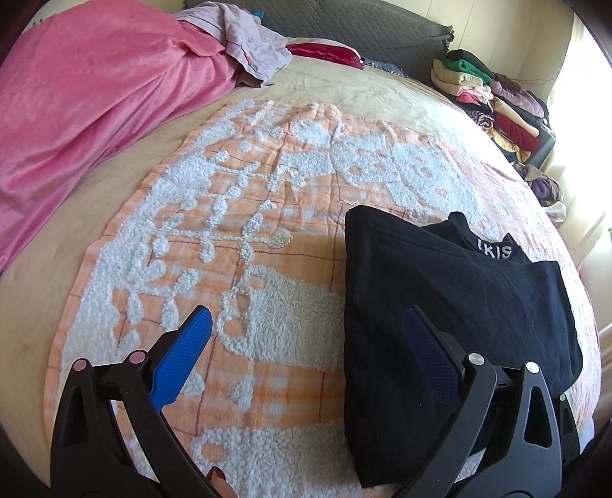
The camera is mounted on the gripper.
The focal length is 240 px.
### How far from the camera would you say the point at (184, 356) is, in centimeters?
7.9 cm

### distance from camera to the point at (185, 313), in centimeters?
15.5 cm

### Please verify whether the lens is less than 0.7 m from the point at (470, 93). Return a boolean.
false

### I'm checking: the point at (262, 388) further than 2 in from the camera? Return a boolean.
true

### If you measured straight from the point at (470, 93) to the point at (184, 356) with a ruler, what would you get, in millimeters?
1820 mm

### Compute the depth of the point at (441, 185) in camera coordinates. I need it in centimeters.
33.4 cm

